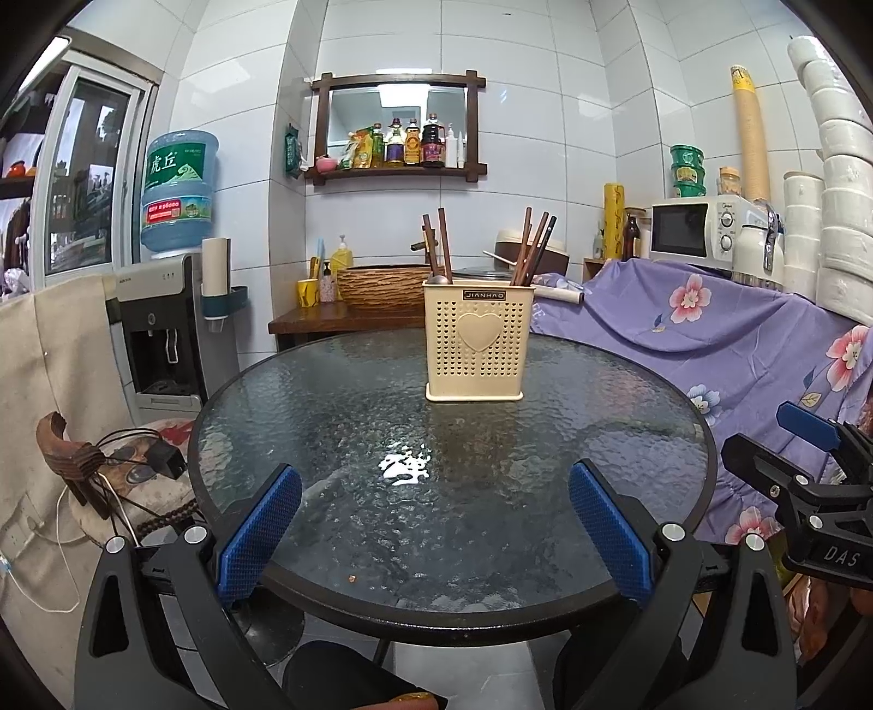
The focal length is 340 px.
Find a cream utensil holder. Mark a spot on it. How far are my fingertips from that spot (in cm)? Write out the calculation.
Where the fingertips would meet: at (435, 454), depth ≈ 13.1 cm
Cream utensil holder: at (474, 346), depth ≈ 42.4 cm
Ahead = object depth − fingertip depth = 42.4 − 13.1 = 29.3 cm
Right of the fingertips ≈ 4.9 cm
Down from the fingertips ≈ -6.1 cm
Total distance = √(ahead² + right² + down²) = √(29.3² + 4.9² + (-6.1)²) = 30.3 cm
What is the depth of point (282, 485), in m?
0.099
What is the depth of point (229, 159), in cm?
82.2
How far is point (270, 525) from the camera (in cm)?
8.8
